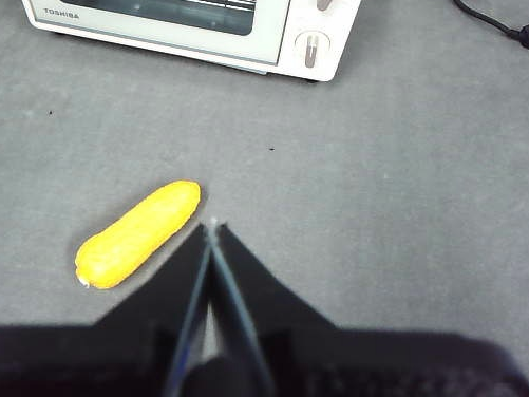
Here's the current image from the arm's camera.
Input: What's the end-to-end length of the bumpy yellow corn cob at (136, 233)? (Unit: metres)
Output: It's about 0.132 metres long.
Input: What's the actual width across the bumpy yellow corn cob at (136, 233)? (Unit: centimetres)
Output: I'd put it at 4.3 centimetres.
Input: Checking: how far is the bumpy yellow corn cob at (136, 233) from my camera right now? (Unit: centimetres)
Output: Estimated at 41.0 centimetres.
